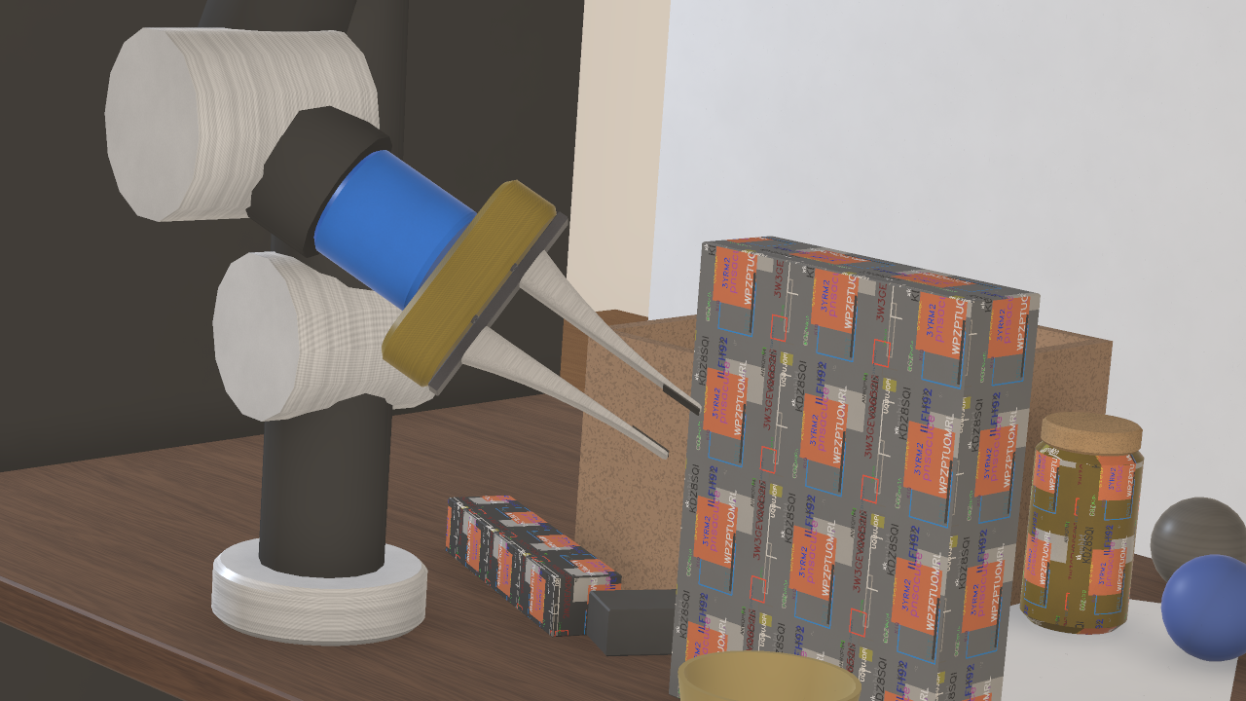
How much distance separates the camera from point (x=777, y=583) (centimetres)? Just the number. -> 159
Camera distance of the box at (x=854, y=467) (centimetres)? Just the number. -> 154
What's the distance to the ball at (x=1207, y=608) from the camera position (centimetres)? Just the number. -> 176
What depth does the camera see the block at (x=632, y=621) at (centimetres)? Just the number. -> 172
Now determine: point (x=605, y=580) or point (x=571, y=452), which is farther from the camera? -> point (x=571, y=452)
What's the distance between the jar at (x=1082, y=523) and the block at (x=632, y=621) (centimetres)? Just the number. -> 31
How far does the jar at (x=1082, y=523) lie from the point of view of this shot (centimetres)? Just the number. -> 182
From the camera's point of view, is point (x=644, y=545) or point (x=992, y=477) farther away? -> point (x=644, y=545)
